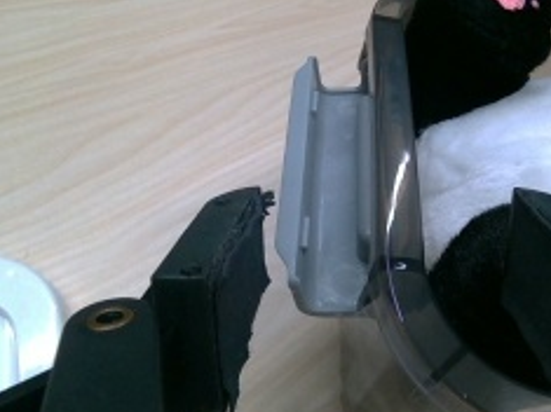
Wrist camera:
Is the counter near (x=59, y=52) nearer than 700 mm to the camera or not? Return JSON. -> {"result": true}
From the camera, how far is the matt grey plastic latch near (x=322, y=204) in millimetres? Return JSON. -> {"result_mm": 141}
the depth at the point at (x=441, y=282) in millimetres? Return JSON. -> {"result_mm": 121}
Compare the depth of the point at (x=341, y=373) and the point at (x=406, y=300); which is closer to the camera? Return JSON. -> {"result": "point at (x=406, y=300)"}
